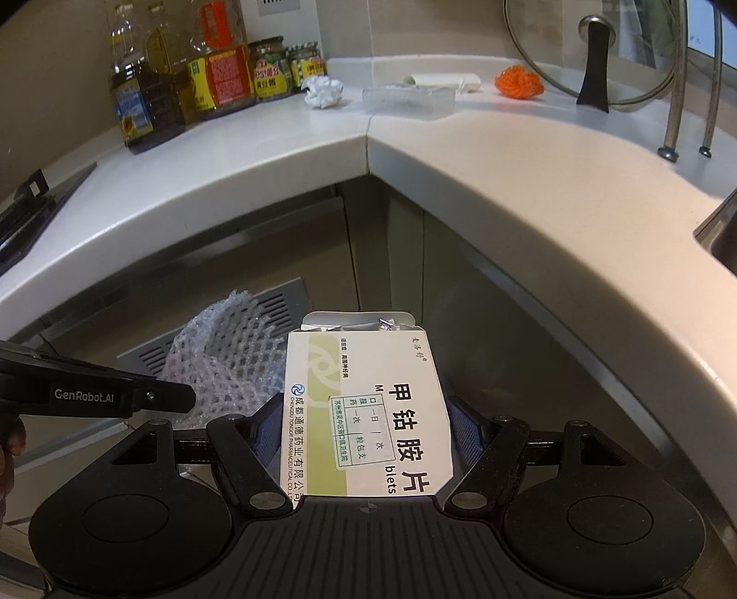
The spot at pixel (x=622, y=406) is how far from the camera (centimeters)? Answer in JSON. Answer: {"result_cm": 14.4}
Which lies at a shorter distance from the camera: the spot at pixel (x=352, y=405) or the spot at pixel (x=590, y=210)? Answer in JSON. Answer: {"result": "spot at pixel (x=352, y=405)"}
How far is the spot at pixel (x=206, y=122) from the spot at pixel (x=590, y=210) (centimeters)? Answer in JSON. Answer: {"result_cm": 58.6}
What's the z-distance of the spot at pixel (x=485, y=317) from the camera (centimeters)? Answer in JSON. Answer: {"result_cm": 25.7}
